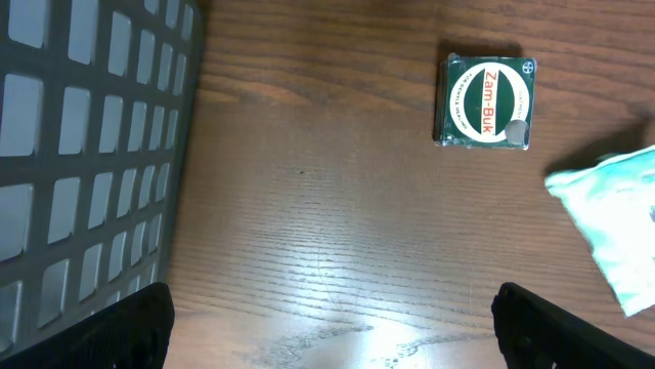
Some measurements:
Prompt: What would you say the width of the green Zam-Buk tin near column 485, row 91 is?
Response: 0.065 m

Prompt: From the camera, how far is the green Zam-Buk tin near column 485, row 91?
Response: 0.233 m

